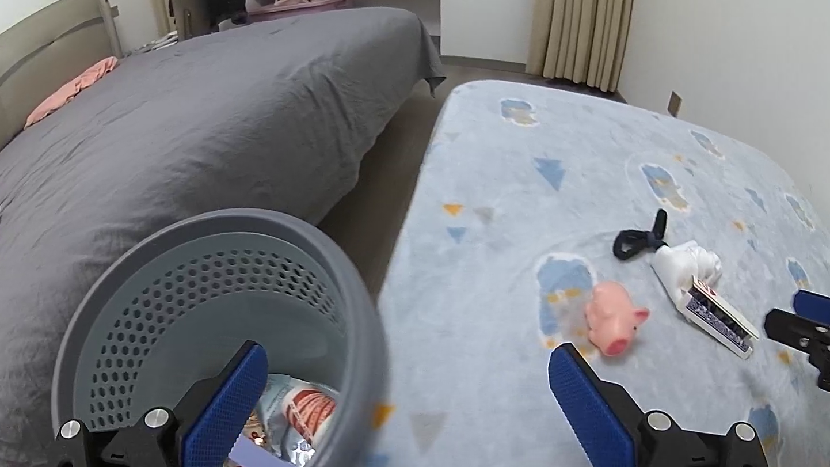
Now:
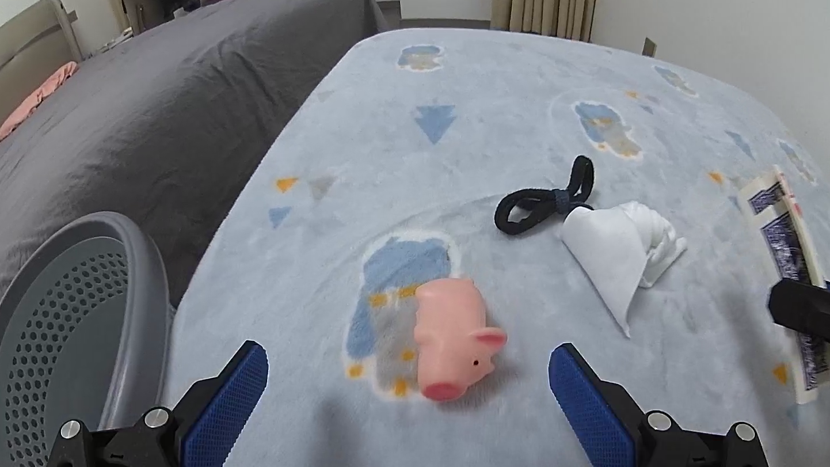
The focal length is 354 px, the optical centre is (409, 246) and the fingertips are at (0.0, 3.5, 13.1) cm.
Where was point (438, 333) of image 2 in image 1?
[615, 311]
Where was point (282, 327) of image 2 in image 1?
[489, 316]
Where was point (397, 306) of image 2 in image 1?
[566, 302]
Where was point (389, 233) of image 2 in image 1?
[547, 253]
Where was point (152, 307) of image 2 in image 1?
[368, 299]
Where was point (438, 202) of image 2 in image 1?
[573, 234]
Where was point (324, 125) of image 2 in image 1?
[465, 163]
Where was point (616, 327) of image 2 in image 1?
[686, 322]
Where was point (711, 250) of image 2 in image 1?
[737, 276]
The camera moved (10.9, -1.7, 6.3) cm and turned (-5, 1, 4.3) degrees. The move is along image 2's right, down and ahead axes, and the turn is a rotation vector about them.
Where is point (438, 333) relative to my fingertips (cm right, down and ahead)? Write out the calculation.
In image 1: (615, 311)
Lens distortion: too large to triangulate
Depth: about 12.0 cm
Right of the camera = (x - centre x) * depth / focal length = (438 - 409) * 12.0 / 354 = 1.0 cm
Down from the camera = (y - centre y) * depth / focal length = (333 - 246) * 12.0 / 354 = 2.9 cm
Offset = (right, down, depth) - fingertips = (1.0, 2.9, 12.0) - (0.0, 3.5, 13.1) = (1.0, -0.6, -1.1) cm
Between the fingers? yes
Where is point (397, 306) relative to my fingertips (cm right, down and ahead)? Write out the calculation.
In image 1: (566, 302)
Lens distortion: too large to triangulate
Depth: about 16.1 cm
Right of the camera = (x - centre x) * depth / focal length = (397 - 409) * 16.1 / 354 = -0.5 cm
Down from the camera = (y - centre y) * depth / focal length = (306 - 246) * 16.1 / 354 = 2.7 cm
Offset = (right, down, depth) - fingertips = (-0.5, 2.7, 16.1) - (0.0, 3.5, 13.1) = (-0.5, -0.8, 3.0) cm
Between the fingers? no
